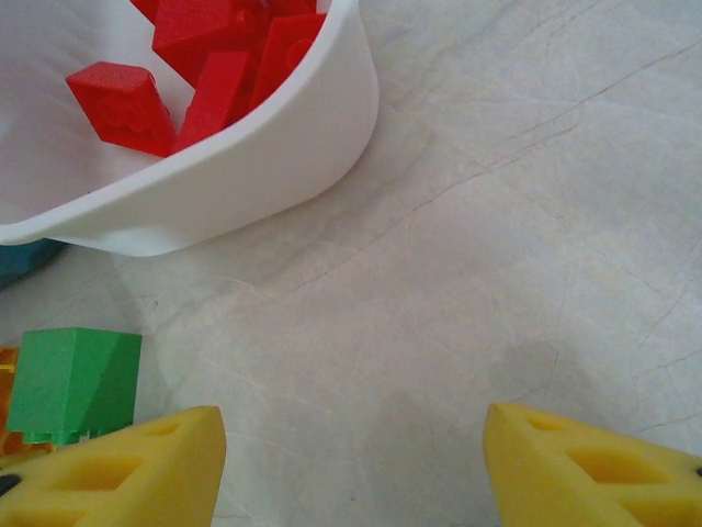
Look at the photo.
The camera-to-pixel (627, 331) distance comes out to 0.12m.
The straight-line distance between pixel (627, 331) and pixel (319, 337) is 0.10m.
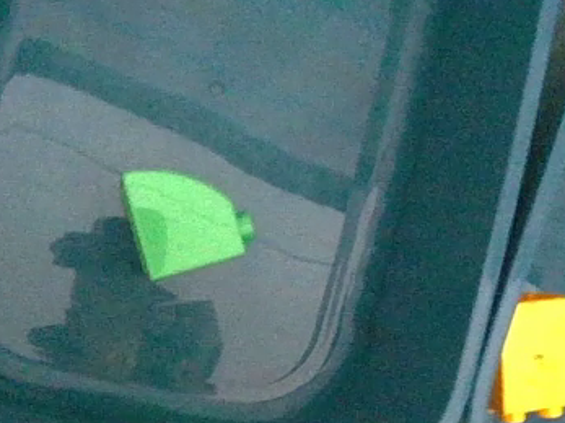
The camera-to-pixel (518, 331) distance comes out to 0.21m.
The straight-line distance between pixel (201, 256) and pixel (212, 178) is 0.04m.
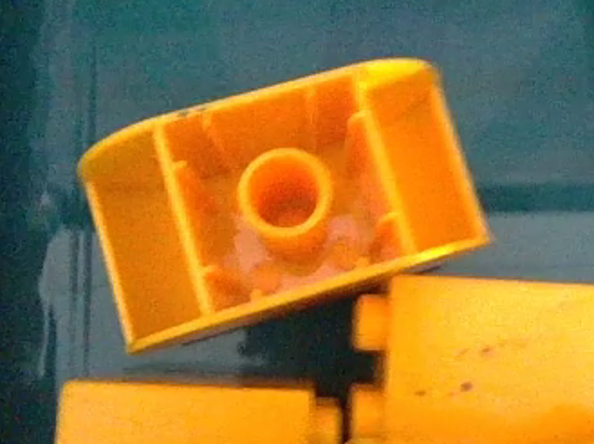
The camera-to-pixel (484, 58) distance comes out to 0.15m.
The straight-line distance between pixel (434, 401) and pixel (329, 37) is 0.08m.
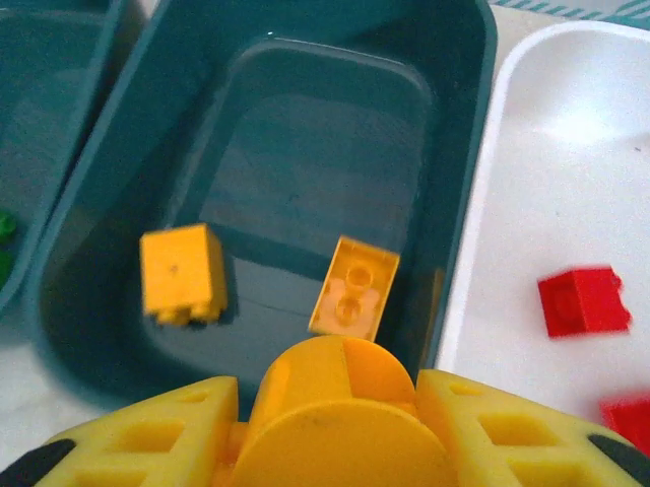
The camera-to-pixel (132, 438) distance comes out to 0.07m.
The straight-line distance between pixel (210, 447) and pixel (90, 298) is 0.14m.
